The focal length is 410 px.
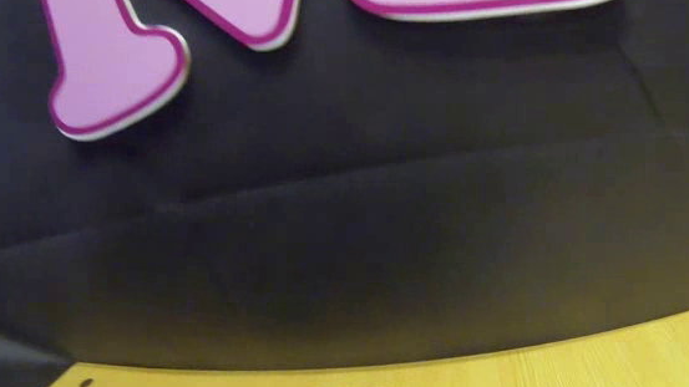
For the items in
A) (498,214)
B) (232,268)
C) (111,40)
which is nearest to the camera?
(111,40)

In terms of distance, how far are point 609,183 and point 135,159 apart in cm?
33.0

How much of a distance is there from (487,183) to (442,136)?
0.155 feet

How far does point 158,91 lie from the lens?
20.7cm

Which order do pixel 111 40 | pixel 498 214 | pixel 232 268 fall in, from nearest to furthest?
1. pixel 111 40
2. pixel 498 214
3. pixel 232 268

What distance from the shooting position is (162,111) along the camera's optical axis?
0.751 feet

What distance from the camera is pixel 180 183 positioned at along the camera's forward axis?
10.22 inches

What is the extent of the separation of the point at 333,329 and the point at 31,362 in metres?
0.606

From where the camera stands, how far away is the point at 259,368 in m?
0.391

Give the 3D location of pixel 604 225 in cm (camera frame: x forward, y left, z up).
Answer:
(24.8, -19.2, -2.0)

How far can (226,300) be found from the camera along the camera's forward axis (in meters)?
0.325

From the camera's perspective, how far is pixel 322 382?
366mm

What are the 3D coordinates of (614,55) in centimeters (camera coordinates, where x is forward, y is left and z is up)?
(18.5, -16.0, 10.0)

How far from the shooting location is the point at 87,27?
0.615 feet

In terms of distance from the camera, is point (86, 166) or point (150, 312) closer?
point (86, 166)

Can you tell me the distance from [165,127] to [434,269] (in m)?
0.219

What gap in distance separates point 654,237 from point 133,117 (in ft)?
1.251

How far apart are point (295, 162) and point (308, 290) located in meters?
0.127

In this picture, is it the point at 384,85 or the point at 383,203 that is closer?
the point at 384,85

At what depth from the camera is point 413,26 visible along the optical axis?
0.627ft

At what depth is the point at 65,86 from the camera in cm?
20.6

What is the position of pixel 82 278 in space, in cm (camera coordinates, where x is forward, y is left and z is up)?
(33.9, 27.1, -9.1)
